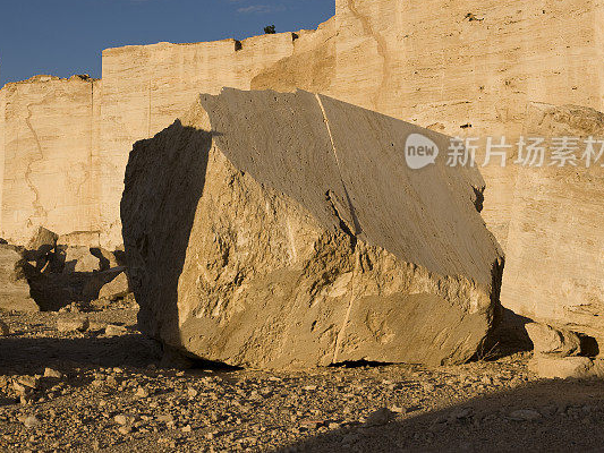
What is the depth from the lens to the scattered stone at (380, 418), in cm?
291.0
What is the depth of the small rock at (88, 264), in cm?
1000.8
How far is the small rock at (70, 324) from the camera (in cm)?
599.2
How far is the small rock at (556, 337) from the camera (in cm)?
387.3
